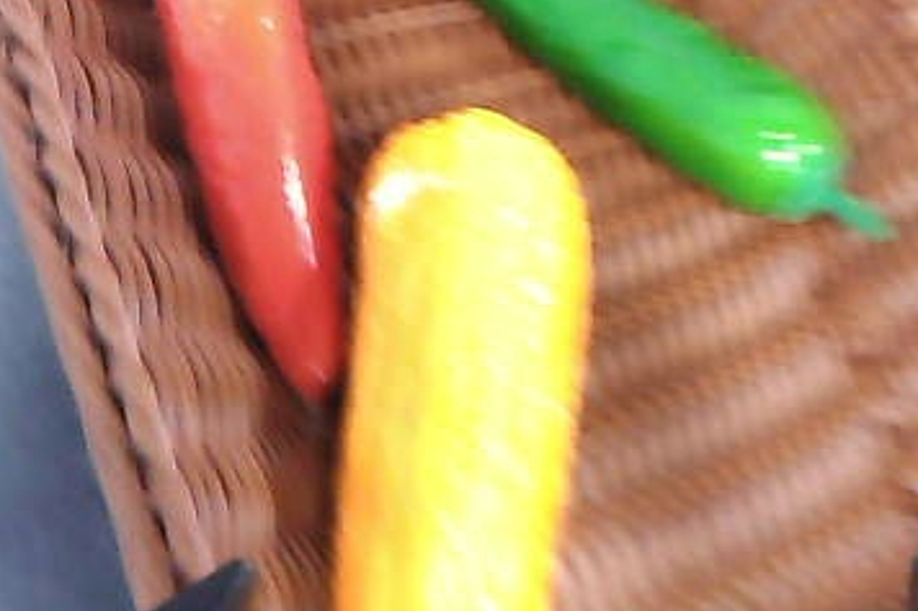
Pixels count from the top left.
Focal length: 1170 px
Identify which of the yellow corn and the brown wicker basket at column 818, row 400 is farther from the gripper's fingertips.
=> brown wicker basket
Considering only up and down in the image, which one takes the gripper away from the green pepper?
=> down
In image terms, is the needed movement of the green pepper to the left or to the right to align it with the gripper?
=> left
